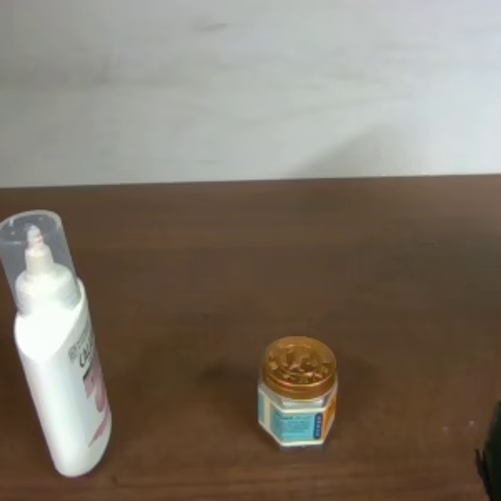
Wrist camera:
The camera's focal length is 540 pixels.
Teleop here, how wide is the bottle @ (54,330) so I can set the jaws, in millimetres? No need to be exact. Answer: 33 mm
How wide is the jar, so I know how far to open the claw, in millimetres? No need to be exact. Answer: 42 mm
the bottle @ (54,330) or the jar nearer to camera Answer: the bottle
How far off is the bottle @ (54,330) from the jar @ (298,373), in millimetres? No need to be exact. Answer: 126 mm
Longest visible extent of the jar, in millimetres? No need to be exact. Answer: 59 mm
